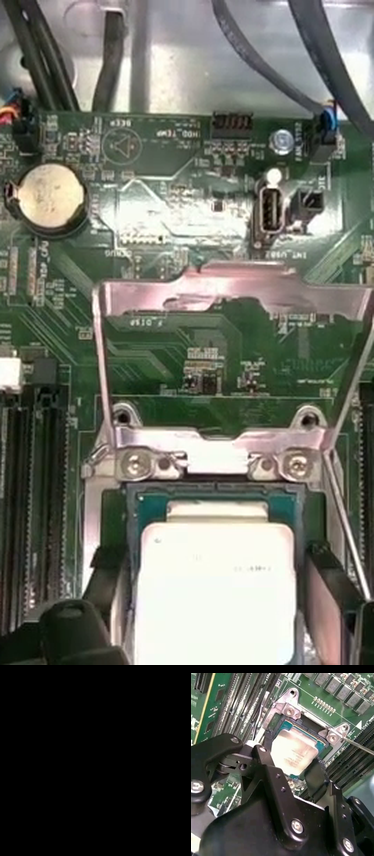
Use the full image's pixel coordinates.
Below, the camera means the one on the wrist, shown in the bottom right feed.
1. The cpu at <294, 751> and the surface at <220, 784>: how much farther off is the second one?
0.045 meters
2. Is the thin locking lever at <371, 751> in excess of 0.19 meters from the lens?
no
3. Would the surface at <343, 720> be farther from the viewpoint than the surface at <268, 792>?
yes
